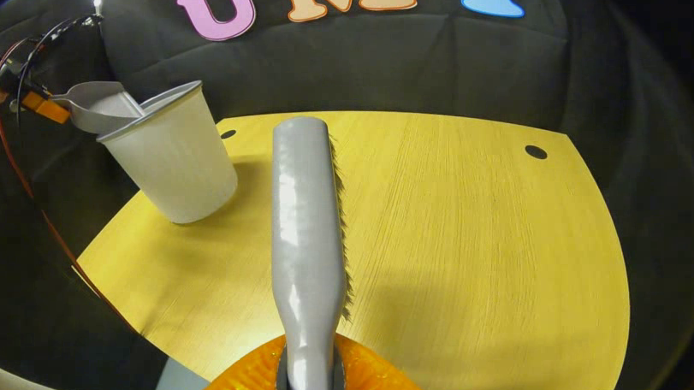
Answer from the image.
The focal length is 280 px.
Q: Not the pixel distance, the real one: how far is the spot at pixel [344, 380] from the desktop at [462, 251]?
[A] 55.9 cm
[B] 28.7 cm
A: B
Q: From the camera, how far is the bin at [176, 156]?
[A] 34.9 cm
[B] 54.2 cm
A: A
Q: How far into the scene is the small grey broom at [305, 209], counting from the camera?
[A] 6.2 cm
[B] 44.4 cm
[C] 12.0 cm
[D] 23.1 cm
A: C
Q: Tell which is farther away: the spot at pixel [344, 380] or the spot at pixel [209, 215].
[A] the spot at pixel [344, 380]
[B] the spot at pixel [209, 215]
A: B
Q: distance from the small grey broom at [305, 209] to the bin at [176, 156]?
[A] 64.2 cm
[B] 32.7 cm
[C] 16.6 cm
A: B
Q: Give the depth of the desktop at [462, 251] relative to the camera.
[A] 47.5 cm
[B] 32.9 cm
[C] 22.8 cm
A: B
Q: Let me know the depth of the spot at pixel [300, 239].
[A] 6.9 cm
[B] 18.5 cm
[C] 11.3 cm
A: C
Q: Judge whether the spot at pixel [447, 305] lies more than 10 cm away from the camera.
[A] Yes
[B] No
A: A
